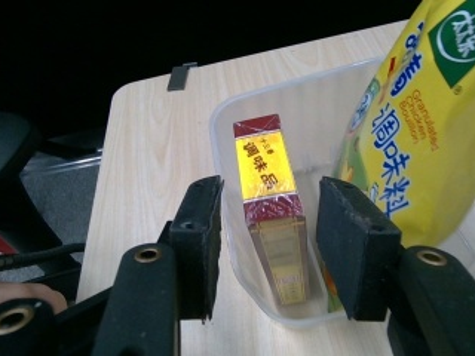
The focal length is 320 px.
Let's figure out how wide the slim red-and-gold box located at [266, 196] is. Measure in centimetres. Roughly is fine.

Looks like 2 cm.

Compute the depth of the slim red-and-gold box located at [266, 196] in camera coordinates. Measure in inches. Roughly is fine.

It's 5 in away.

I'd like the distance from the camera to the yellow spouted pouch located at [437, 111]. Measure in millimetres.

I'd estimate 122 mm.

